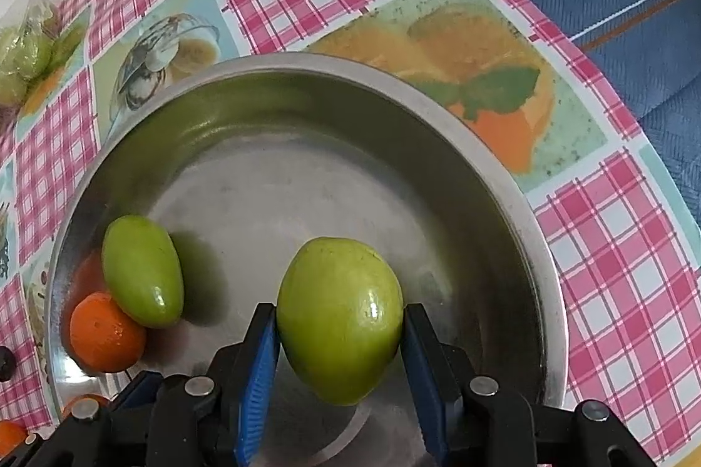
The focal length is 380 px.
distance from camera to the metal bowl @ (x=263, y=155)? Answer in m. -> 0.170 m.
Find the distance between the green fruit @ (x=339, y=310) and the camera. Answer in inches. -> 4.1 in.
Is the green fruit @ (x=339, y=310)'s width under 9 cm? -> Yes.
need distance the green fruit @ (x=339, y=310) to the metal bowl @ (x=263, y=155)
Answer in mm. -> 92 mm.
